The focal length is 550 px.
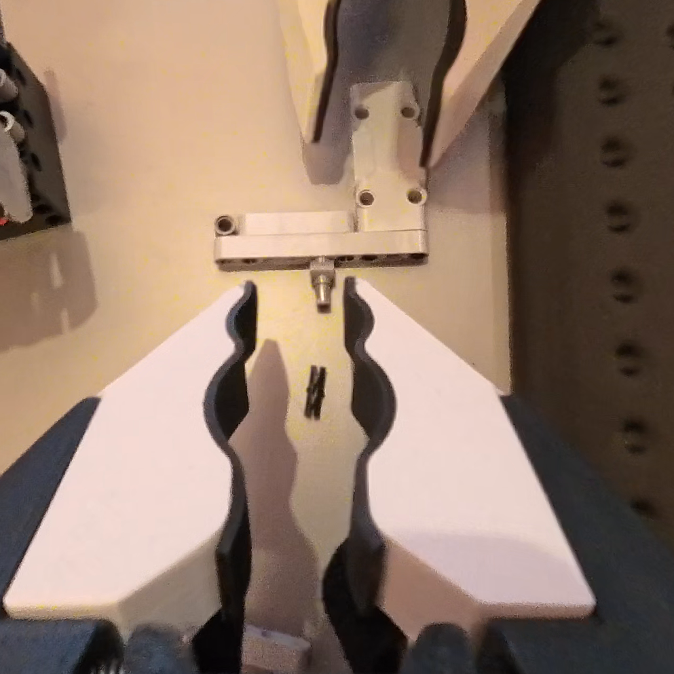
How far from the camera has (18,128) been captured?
16.4cm

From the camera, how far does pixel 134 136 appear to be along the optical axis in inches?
7.75

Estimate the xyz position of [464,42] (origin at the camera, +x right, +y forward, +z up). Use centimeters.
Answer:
(3.3, 15.1, 7.9)

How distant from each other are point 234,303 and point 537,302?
0.10 metres

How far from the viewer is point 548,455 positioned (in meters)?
0.08

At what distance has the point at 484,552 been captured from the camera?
2.73 inches

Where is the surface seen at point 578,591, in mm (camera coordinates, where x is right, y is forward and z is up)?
(28, 66, -30)

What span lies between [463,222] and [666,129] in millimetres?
66

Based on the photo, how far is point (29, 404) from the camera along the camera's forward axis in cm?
17.3

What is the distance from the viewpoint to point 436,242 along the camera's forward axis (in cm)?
19.1

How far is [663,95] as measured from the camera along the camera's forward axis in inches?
7.19

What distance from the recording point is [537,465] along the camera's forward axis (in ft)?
0.27

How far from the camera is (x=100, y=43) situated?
0.20m

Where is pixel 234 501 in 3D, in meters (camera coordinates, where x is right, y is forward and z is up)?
(-0.014, 0.074, -0.023)
